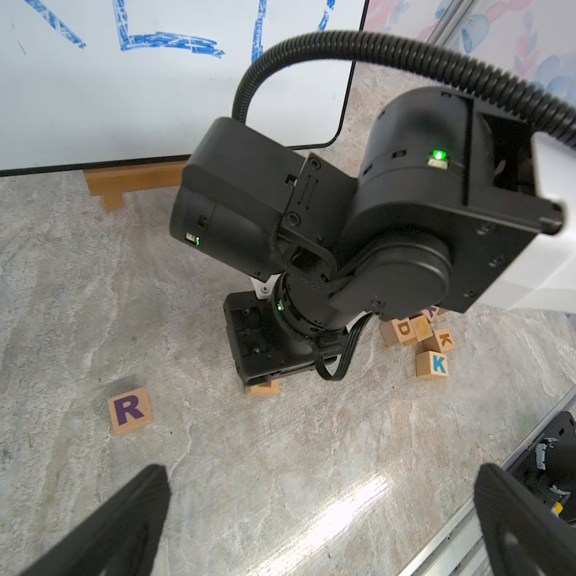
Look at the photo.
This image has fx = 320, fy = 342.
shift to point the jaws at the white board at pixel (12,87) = Left by 24.0 centimetres, up by 11.0 centimetres
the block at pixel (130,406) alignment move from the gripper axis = Left by 16.6 centimetres, down by 11.9 centimetres
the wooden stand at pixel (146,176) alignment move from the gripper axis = Left by 17.9 centimetres, up by 4.0 centimetres
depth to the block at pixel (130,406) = 27.8 centimetres
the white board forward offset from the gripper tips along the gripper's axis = 22.7 centimetres
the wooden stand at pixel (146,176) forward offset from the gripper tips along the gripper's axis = 27.9 centimetres
